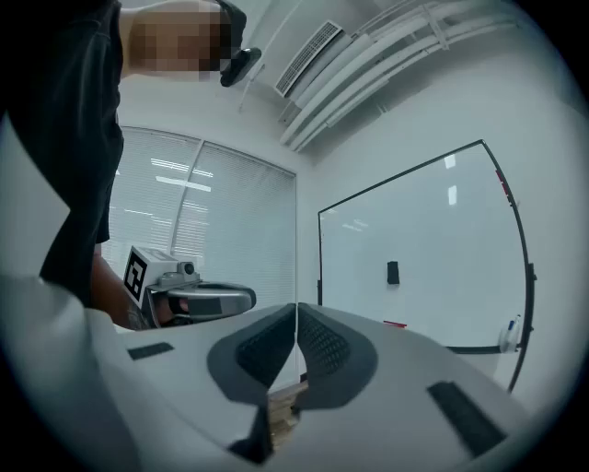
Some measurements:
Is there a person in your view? Yes, on the left.
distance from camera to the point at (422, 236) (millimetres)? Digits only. 547
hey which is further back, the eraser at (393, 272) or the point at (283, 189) point at (283, 189)
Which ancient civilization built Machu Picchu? Machu Picchu was built by the Inca civilization in the 15th century.
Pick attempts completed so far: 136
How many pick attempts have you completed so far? 136 pick attempts
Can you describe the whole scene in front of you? I'm in a room with pale walls, looking past my gripper's two dark, textured fingers. Someone in dark clothing is on the left beside a device with a black-and-white square marker, in front of glass panels with blinds. A board on a dark frame is on the right, and pipes and a vent run along the ceiling.
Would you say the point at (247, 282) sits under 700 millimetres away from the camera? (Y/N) N
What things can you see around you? A person, another gripper device with a black-and-white marker, a whiteboard, markers, window blinds, ceiling pipes and a vent.
